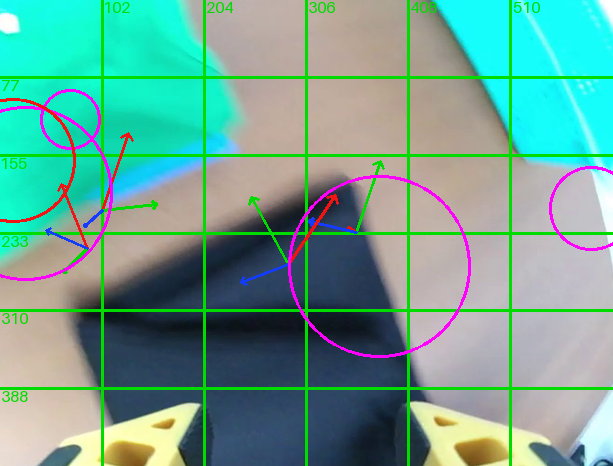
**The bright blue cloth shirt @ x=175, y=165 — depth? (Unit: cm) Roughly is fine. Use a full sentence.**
The camera is separated from the bright blue cloth shirt @ x=175, y=165 by 21 centimetres.

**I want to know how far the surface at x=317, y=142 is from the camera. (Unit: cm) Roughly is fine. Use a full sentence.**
The estimated depth of the surface at x=317, y=142 from the camera is 26 centimetres.

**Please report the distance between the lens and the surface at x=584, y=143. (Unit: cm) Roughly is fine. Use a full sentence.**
From the lens, the surface at x=584, y=143 is about 24 centimetres away.

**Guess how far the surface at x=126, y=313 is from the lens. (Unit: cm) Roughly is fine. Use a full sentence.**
The camera depth at the surface at x=126, y=313 is 21 centimetres.

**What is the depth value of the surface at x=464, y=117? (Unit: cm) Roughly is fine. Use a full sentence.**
From the viewpoint of this photo, the surface at x=464, y=117 is 32 centimetres away.

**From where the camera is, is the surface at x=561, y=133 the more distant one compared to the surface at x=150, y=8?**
Yes

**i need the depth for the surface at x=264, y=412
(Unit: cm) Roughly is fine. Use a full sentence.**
Judging by eye, the surface at x=264, y=412 is 23 centimetres from the camera.

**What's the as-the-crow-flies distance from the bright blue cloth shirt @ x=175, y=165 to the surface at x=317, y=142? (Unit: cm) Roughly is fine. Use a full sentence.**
The estimated distance from the surface at x=317, y=142 to the bright blue cloth shirt @ x=175, y=165 is 10 centimetres.

